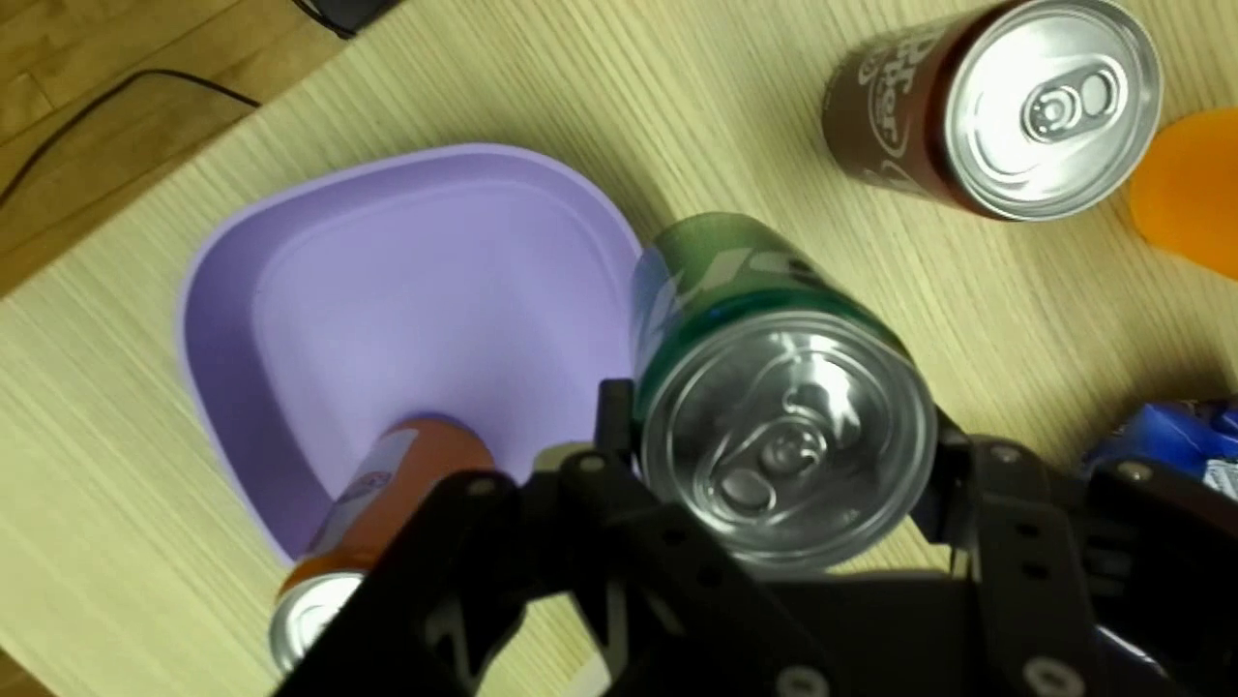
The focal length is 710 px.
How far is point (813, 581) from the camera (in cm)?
9.8
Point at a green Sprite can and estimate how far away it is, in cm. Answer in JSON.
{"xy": [788, 412], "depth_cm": 12.5}
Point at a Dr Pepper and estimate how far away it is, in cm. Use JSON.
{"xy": [990, 112], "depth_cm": 17.8}
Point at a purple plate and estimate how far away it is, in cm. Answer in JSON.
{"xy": [406, 291], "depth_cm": 29.0}
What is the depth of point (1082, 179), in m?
0.181
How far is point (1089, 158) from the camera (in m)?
0.180
